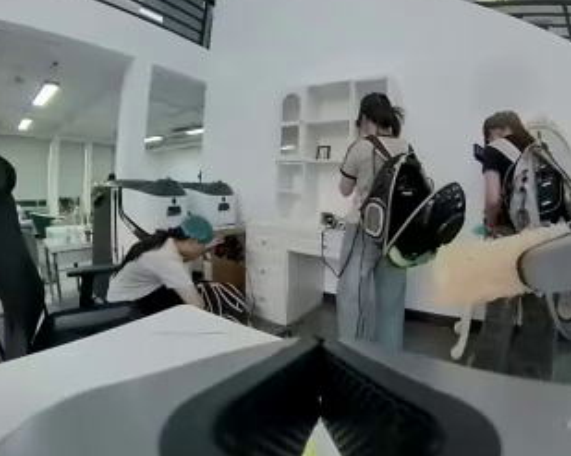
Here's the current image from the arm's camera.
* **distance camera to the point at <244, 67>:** 2.716 m.
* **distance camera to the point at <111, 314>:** 0.807 m.
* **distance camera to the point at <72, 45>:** 1.936 m.
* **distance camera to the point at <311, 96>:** 2.127 m.
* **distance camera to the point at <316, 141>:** 2.264 m.
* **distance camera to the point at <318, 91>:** 2.111 m.
